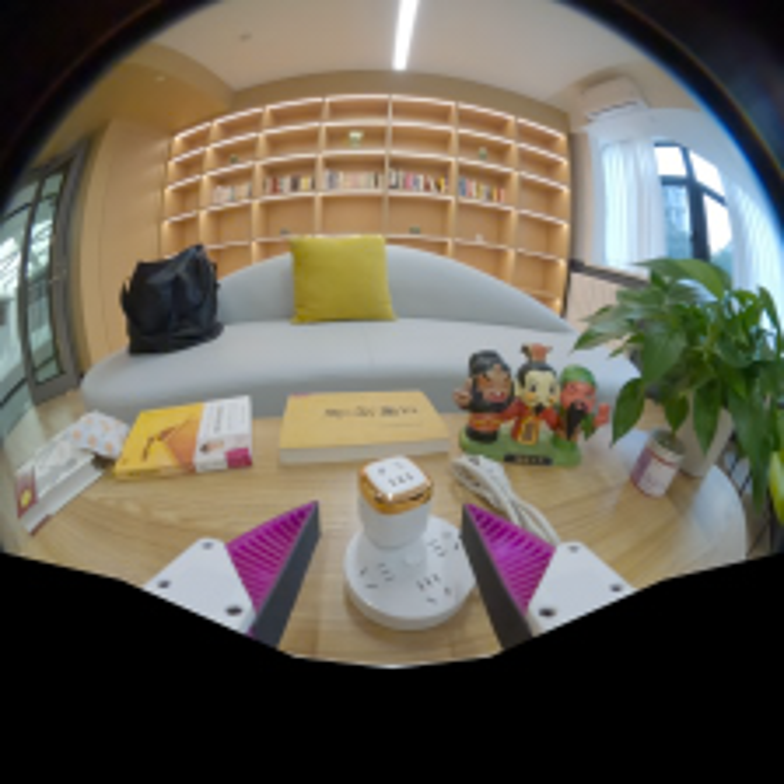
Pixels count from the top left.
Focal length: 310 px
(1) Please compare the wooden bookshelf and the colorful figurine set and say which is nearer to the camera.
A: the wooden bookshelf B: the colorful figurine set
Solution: B
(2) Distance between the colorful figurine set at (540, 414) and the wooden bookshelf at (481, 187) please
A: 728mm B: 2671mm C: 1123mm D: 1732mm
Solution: B
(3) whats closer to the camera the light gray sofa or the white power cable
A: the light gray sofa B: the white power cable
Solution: B
